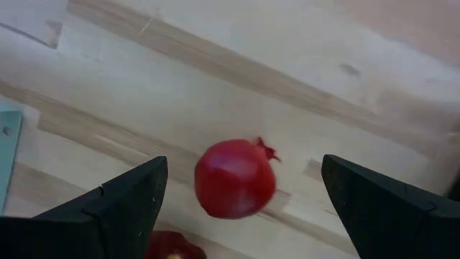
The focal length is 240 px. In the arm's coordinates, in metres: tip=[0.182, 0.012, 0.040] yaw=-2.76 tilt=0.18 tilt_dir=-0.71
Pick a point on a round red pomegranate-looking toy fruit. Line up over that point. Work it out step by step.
Round red pomegranate-looking toy fruit: pixel (235, 178)
Where the gripper would land: (251, 158)
Offset right in the image ≈ -0.008 m
Offset up in the image ≈ -0.009 m
Image right, in the arm's axes = (cos(yaw), sin(yaw)) = (cos(-2.76), sin(-2.76)) = (-0.928, -0.372)
Image up, in the arm's axes = (-sin(yaw), cos(yaw)) = (0.372, -0.928)
Move = offset right * image right + offset up * image up = -0.008 * (-0.928, -0.372) + (-0.009) * (0.372, -0.928) = (0.004, 0.011) m
Target = tip + move = (0.182, 0.012) + (0.004, 0.011) = (0.186, 0.023) m
Distance to move = sqrt(0.004^2 + 0.011^2) = 0.012 m
Lined up to begin with (within 0.02 m)? 0.012 < 0.02, so yes
